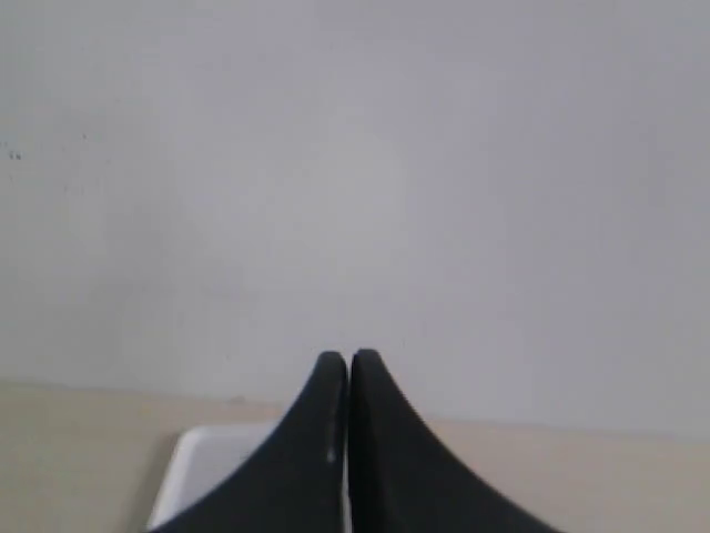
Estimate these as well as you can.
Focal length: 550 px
Please report the distance between the lens and the spot at pixel (x=254, y=161). Answer in centimetres. No need to be exact.
Approx. 62 centimetres.
For the log: distance between the spot at pixel (x=428, y=509) and the spot at pixel (x=395, y=134), in centimetres? No need to be exact.
Approx. 56 centimetres.
So how far is the spot at pixel (x=332, y=97) from the spot at pixel (x=631, y=509), in centimetres? No need to be exact.
Approx. 51 centimetres.
depth of the spot at pixel (x=153, y=58)
Answer in centimetres. No need to be exact.
Approx. 61 centimetres.
How much distance separates the camera from the spot at pixel (x=395, y=134), in centimetres? No need to be exact.
Approx. 60 centimetres.
